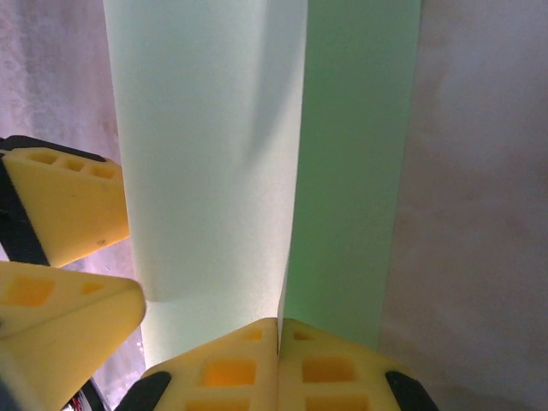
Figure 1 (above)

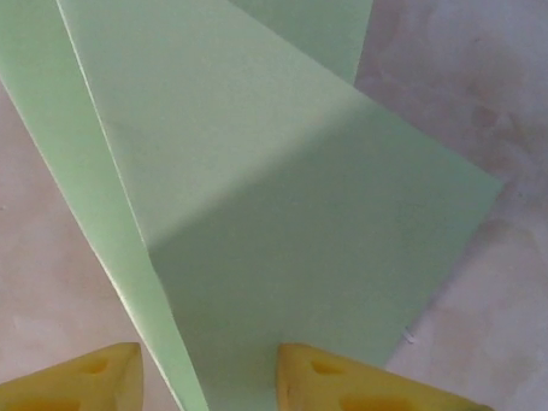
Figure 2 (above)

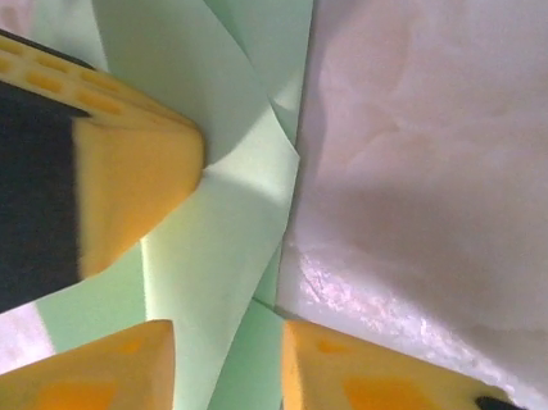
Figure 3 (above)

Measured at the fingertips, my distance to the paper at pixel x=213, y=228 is 4.1 centimeters.
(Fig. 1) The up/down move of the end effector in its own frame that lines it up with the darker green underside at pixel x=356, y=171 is 4.7 centimeters up.
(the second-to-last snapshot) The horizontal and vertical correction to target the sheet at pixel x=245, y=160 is 0.7 centimeters right and 3.6 centimeters up.
